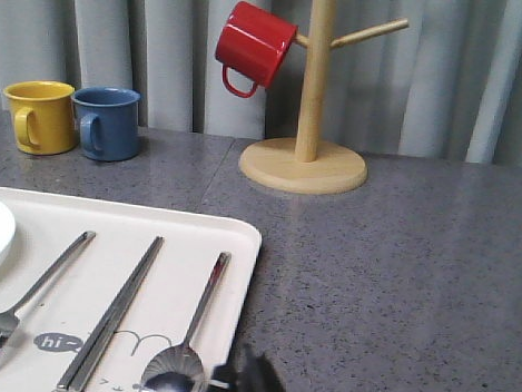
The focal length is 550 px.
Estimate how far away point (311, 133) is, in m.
0.617
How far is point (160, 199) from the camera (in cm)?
55.4
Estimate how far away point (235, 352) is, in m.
0.363
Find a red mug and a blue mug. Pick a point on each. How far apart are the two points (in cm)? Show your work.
Red mug: pixel (256, 38), depth ~ 56.9 cm
Blue mug: pixel (106, 110), depth ~ 60.0 cm
Difference in the image plane ~ 17.6 cm
Depth difference = 60.0 - 56.9 = 3.1 cm
Straight-line distance = sqrt(difference in the image plane**2 + depth difference**2) = sqrt(17.6**2 + 3.1**2) = 17.9 cm
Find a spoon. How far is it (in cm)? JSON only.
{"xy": [173, 381], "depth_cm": 32.7}
